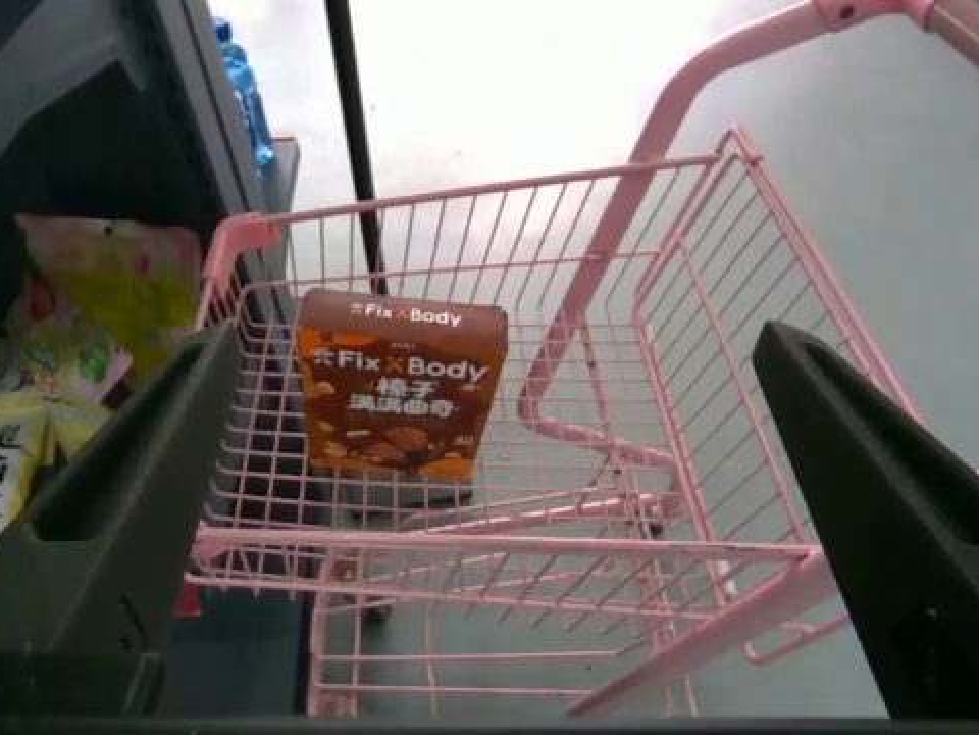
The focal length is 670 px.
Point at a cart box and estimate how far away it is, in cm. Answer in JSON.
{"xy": [402, 382], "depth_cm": 45.6}
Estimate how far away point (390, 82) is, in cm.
219.2
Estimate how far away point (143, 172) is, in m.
0.596
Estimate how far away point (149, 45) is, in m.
0.515
